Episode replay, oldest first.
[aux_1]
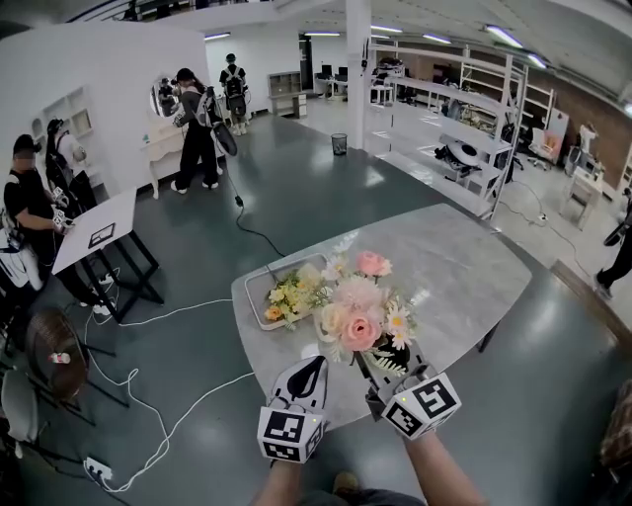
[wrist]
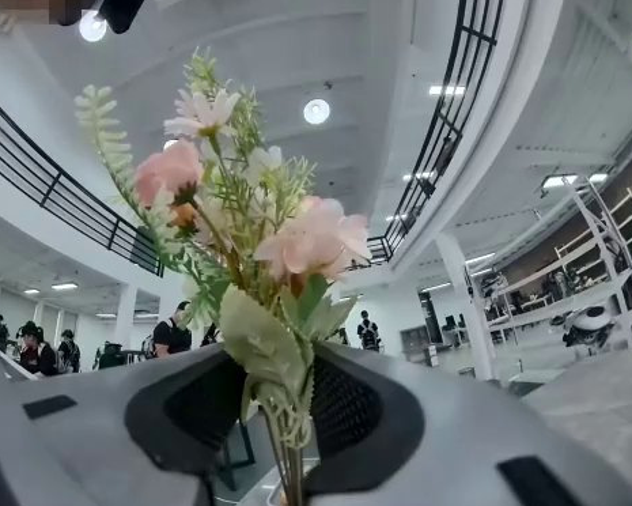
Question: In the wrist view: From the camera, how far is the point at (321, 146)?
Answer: Estimated at 5.27 metres.

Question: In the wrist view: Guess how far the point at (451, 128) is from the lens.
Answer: The point at (451, 128) sits about 2.25 metres away.

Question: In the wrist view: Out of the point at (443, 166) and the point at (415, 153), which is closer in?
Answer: Closer: the point at (443, 166)

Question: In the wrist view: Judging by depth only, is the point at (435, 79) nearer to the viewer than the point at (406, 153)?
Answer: yes

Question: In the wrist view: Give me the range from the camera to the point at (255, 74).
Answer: 3.22 metres.

